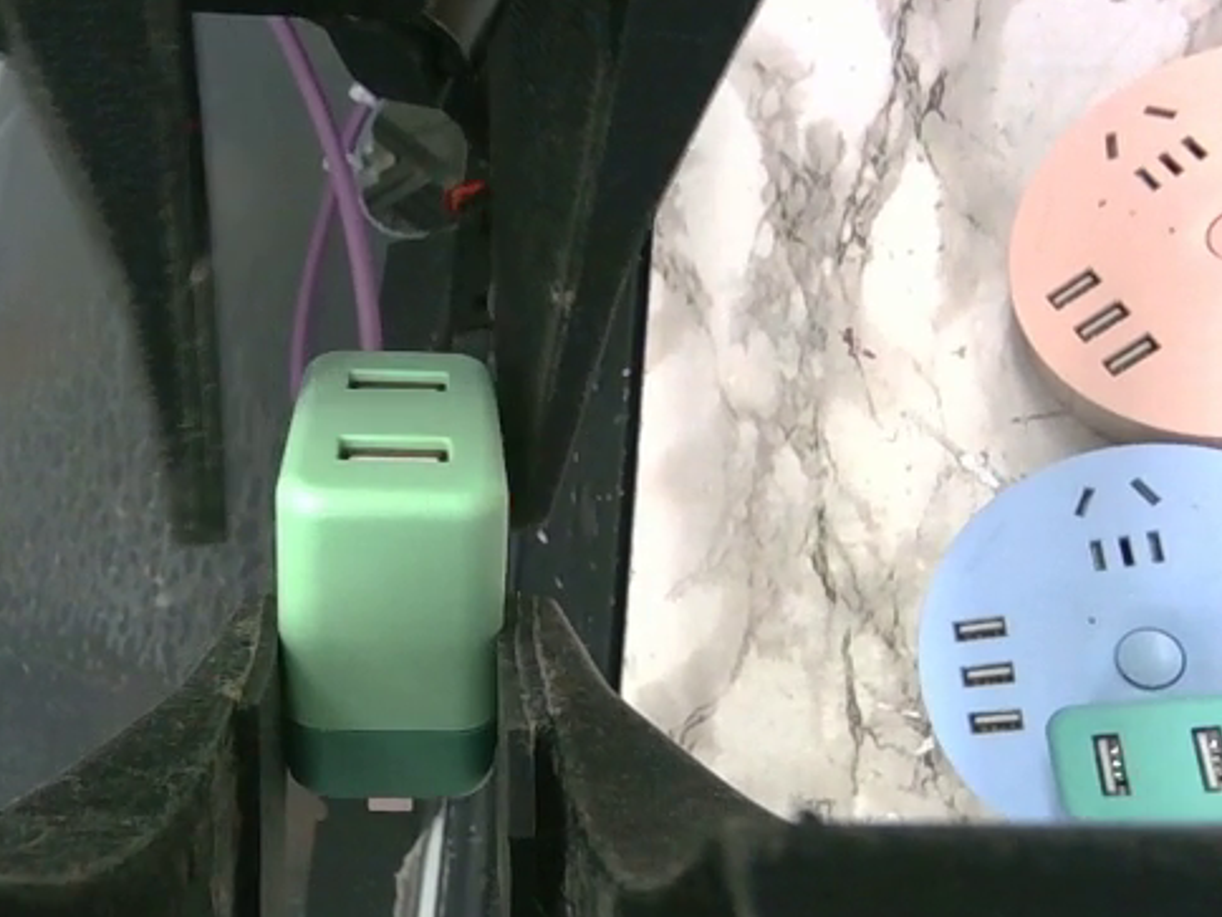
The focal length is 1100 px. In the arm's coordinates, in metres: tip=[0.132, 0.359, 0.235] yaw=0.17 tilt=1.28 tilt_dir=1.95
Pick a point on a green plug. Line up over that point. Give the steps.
Green plug: at (1167, 761)
Spot straight below the gripper: (854, 743)
Error right in the image ≈ 0.081 m
Error up in the image ≈ -0.015 m
Image right, in the arm's axes = (cos(yaw), sin(yaw)) = (cos(0.17), sin(0.17)) = (0.986, 0.169)
Image up, in the arm's axes = (-sin(yaw), cos(yaw)) = (-0.169, 0.986)
Move = error right * image right + error up * image up = 0.081 * (0.986, 0.169) + (-0.015) * (-0.169, 0.986) = (0.082, -0.001) m
New position = tip + move = (0.132, 0.359) + (0.082, -0.001) = (0.214, 0.358) m
Distance to move = sqrt(0.082^2 + (-0.001)^2) = 0.082 m
Lined up before the move (within 0.02 m)? 0.082 >= 0.02, so no
